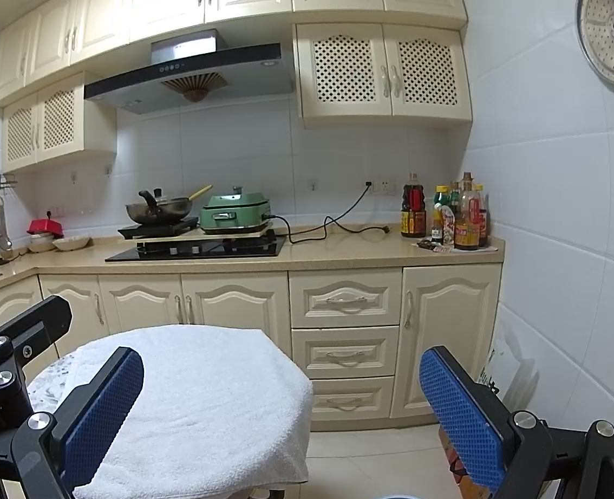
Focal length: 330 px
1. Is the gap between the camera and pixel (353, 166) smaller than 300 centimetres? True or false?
true
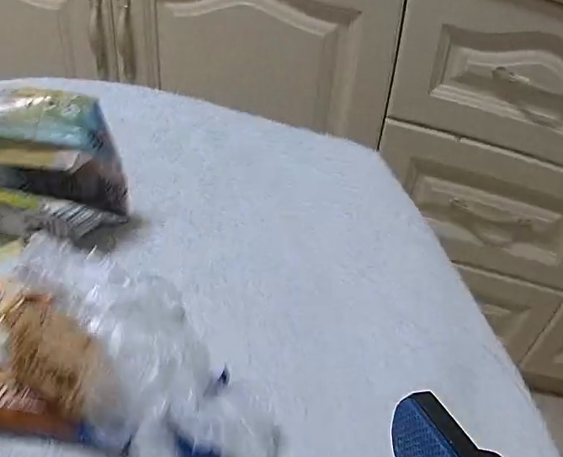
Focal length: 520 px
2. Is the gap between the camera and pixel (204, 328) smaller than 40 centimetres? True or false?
true
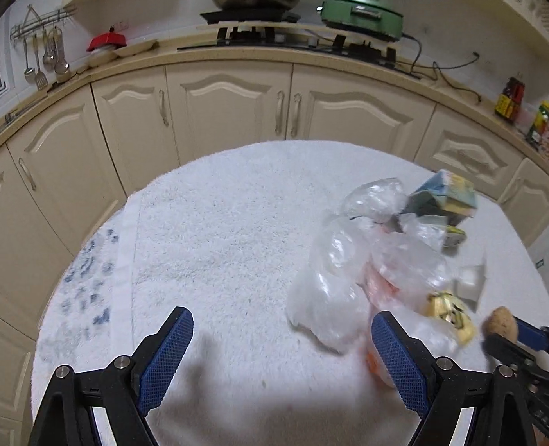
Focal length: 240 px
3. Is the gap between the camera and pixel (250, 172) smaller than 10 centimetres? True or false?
false
